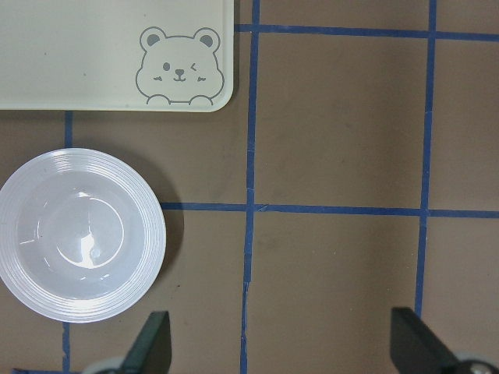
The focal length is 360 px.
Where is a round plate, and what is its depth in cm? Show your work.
Location: (82, 233)
Edges: (83, 149), (83, 322)
Span in the image = 322 - 149 = 173 px
Real span ~ 22.5 cm
Distance from the camera = focal length * real span / span in the image = 360 * 22.5 / 173 = 46.8 cm
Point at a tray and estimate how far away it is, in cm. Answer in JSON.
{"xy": [78, 62], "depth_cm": 47.3}
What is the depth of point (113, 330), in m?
0.497
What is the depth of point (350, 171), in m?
0.492
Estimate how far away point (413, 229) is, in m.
0.499
